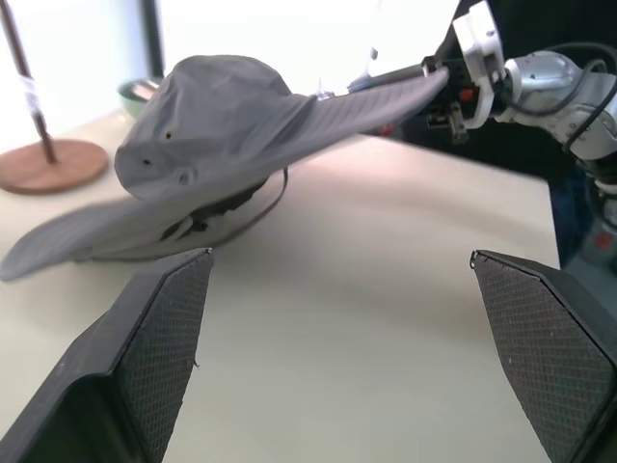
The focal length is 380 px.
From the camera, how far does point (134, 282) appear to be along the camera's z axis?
0.076 m

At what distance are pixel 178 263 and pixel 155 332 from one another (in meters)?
0.020

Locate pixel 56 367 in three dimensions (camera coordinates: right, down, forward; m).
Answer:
(-0.040, 0.022, 0.060)

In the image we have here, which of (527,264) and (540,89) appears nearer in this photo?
(527,264)

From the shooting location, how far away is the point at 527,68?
0.357 metres

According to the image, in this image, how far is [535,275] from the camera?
7.5 centimetres

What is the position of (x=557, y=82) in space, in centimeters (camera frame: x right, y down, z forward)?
(23.8, -14.3, 35.7)

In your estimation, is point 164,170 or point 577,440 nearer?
point 577,440

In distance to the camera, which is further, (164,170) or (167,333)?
(164,170)

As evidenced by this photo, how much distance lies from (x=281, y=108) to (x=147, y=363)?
28.8cm

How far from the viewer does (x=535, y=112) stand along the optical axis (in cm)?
37.5

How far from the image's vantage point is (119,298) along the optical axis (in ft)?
0.235

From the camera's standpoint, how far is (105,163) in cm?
57.8

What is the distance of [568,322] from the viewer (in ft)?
0.217

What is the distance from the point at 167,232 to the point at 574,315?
0.391 meters

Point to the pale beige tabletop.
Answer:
(365,319)

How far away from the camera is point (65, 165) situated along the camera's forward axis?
560mm
